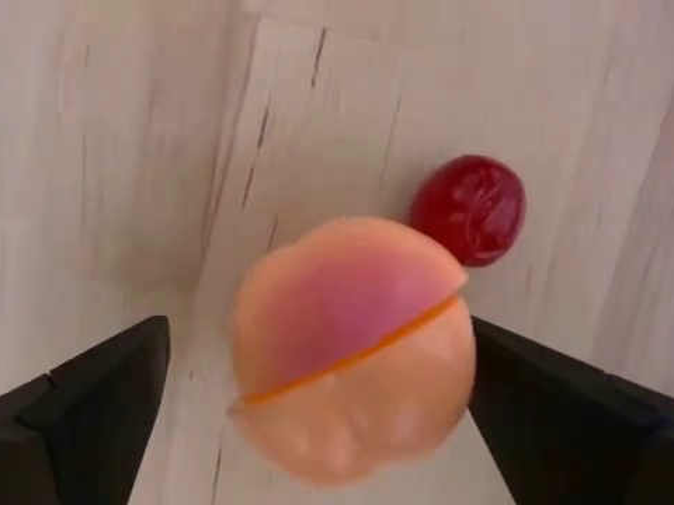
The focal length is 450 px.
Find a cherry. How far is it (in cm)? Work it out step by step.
Location: (469, 204)
Edge pixels: (433, 177), (515, 238)
Apparent span = √((515 − 433)² + (238 − 177)²) = 102 px
Real span ≈ 2.3 cm
Depth = focal length × real span ÷ apparent span = 450 × 2.3 ÷ 102 = 10.1 cm
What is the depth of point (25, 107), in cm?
11.4
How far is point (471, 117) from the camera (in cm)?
11.9
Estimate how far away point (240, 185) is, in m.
0.12
